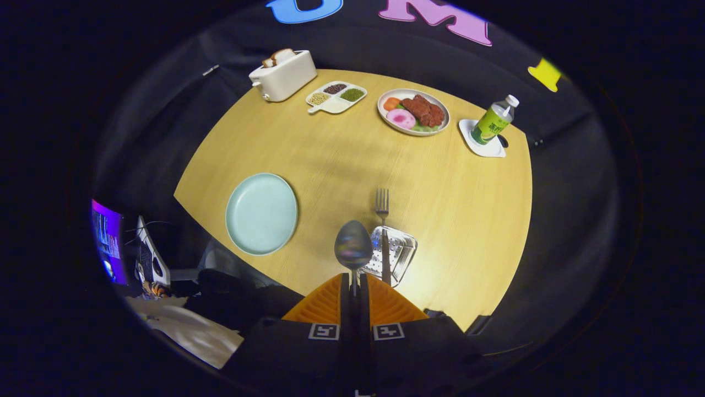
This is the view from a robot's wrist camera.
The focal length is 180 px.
So how far away from us is the surface at (456, 192) in this picture, in centimeters? Leave out the unit. -> 36.9
Measure how far the surface at (369, 141) and the surface at (412, 315) are from each other. [centimeters] Leave out the unit. -> 41.8
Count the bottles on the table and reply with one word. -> One
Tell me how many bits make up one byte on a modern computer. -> Eight bits
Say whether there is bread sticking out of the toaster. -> Yes, there is.
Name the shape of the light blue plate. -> Round
Would you say the fork near (383, 213) sits under 60 centimeters away from the camera? -> Yep.
